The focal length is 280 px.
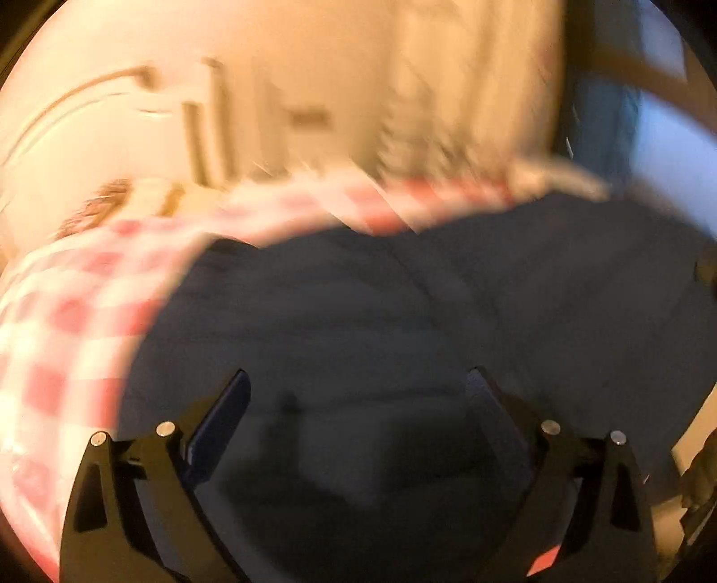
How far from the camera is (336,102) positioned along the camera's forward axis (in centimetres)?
92.4

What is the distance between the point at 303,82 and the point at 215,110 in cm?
35.4

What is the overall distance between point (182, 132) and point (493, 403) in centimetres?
118.1

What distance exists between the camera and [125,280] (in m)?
0.300

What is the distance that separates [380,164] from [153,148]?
0.995 m

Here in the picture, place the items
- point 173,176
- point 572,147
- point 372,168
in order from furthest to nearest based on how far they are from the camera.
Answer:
1. point 372,168
2. point 173,176
3. point 572,147

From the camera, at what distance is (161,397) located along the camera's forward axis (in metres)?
0.174

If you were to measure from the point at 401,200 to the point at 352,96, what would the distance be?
78.7 cm

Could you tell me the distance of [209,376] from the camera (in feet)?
0.631

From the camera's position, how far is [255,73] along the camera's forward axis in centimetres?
74.3

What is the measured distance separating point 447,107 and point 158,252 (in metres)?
0.858

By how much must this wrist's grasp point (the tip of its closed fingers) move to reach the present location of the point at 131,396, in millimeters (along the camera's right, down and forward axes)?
(-196, 53, 38)

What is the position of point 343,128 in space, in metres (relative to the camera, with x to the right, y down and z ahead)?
(-0.057, -0.695, 1.011)

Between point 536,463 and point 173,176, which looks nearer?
point 536,463

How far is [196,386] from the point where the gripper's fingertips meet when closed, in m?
0.143

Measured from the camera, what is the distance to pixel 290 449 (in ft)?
0.497

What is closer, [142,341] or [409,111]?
[142,341]

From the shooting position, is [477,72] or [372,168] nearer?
[477,72]

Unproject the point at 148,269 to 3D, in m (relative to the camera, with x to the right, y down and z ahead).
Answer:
(-0.304, -0.037, 0.319)

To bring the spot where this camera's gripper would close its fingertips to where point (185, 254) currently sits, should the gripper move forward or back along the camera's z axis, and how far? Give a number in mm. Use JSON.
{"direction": "forward", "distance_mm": 215}

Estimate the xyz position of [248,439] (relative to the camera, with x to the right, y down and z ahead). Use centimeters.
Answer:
(-7.1, 9.4, 15.3)

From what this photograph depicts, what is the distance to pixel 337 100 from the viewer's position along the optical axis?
92.0 cm

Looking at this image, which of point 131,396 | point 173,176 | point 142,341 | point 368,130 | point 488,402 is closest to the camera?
point 488,402

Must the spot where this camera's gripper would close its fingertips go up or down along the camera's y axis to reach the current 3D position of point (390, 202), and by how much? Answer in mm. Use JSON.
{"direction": "up", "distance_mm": 199}

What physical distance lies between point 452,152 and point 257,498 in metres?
0.858

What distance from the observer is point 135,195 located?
0.696m

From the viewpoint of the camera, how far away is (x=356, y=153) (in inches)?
43.41
